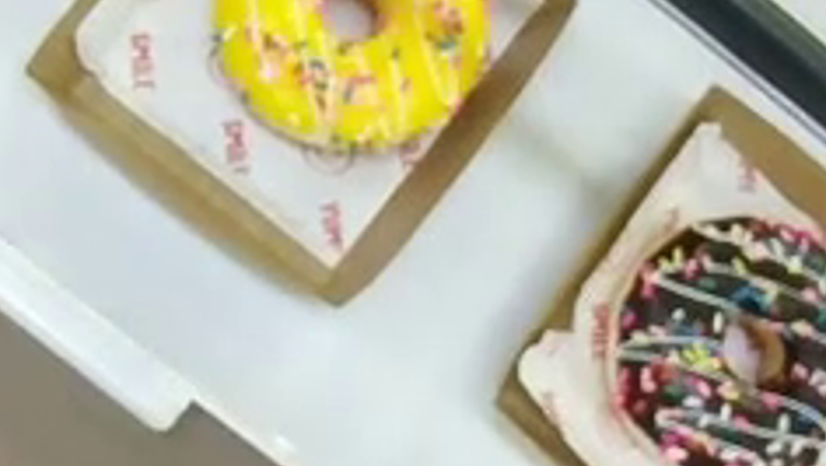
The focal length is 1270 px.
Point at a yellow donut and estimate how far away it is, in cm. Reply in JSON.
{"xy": [320, 85], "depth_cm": 41.2}
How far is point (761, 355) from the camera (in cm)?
41.9
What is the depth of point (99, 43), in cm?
41.8
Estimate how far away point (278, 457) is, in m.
0.404
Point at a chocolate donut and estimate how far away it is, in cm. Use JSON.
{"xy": [757, 292], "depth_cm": 41.5}
